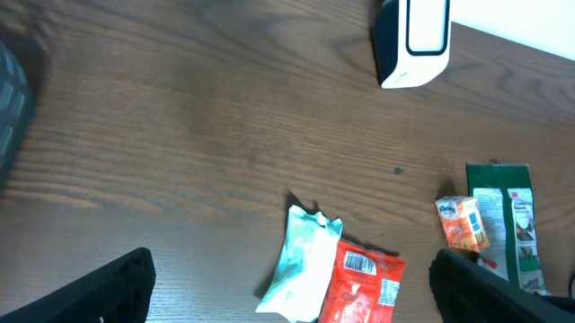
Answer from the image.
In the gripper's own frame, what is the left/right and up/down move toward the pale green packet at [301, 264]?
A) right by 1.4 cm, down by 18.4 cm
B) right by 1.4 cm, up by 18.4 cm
A) right by 1.4 cm, down by 18.4 cm

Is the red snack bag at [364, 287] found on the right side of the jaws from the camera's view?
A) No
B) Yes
B) Yes

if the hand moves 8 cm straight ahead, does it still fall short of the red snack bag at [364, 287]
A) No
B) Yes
B) Yes

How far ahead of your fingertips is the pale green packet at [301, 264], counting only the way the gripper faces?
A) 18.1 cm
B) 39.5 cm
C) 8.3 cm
A) 18.1 cm

